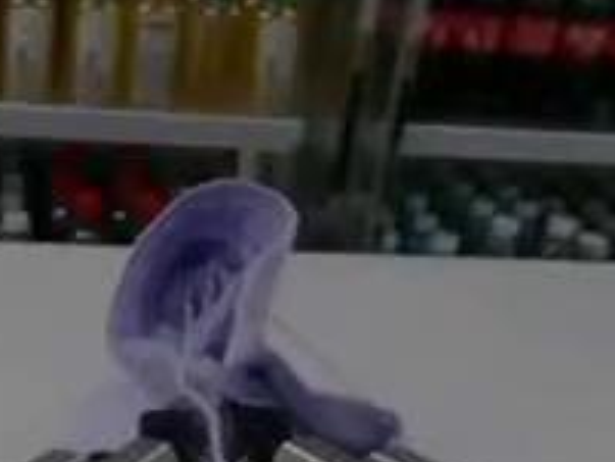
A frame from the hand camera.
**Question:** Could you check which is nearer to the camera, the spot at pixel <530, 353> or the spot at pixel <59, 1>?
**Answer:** The spot at pixel <530, 353>

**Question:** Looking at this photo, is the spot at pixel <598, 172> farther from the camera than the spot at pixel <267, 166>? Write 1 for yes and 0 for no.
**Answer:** 1

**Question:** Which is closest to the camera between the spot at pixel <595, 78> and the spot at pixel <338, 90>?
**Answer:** The spot at pixel <338, 90>

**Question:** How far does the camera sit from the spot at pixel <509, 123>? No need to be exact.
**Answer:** 1.3 m

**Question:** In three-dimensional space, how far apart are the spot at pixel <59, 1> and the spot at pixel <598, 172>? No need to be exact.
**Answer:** 0.9 m

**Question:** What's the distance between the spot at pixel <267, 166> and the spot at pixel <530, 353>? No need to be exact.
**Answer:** 0.8 m

